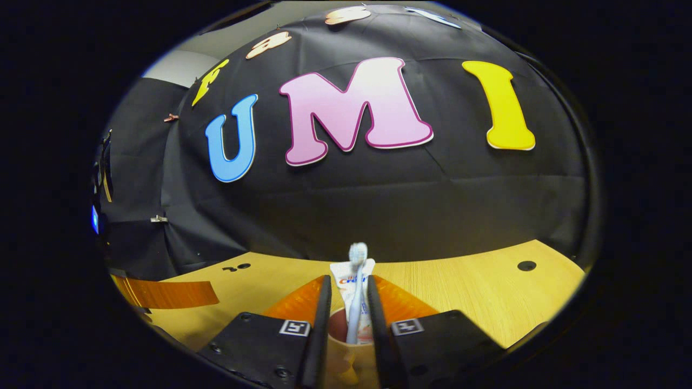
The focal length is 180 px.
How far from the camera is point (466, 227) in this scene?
334 mm

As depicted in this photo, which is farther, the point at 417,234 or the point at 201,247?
the point at 201,247

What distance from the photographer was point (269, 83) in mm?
386

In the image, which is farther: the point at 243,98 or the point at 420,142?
the point at 243,98

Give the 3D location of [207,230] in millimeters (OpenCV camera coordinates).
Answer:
(-678, 173, 638)

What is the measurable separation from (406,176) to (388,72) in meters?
0.298

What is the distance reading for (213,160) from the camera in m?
0.506

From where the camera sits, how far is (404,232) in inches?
15.33

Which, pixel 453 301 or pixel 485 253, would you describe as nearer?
pixel 453 301

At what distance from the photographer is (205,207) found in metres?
0.614

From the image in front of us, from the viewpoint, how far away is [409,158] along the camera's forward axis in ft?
1.120

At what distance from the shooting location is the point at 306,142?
393 mm

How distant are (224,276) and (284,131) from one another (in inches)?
21.83

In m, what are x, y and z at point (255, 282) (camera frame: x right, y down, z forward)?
(-0.256, 0.267, 0.395)

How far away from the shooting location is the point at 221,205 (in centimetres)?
57.1

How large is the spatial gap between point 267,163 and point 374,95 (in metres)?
0.348

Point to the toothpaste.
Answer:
[346,281]

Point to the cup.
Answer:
[346, 346]

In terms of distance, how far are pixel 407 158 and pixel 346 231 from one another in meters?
0.252
